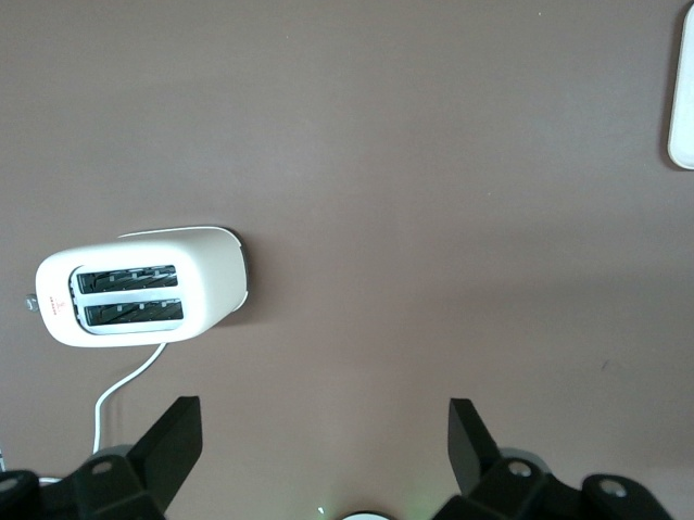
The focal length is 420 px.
How much distance separates the camera from the spot at (x=573, y=417)? approximately 64.5 cm
The spot at (x=98, y=489) vs the spot at (x=144, y=78), which is nearer the lens? the spot at (x=98, y=489)
Guess how far the spot at (x=128, y=331) is from the lens. approximately 52.2 cm
Checking: how far is the spot at (x=360, y=160) from my camera right now? approximately 60.8 cm
Tell me the distance between the spot at (x=330, y=504) and the spot at (x=128, y=331). approximately 44.7 cm
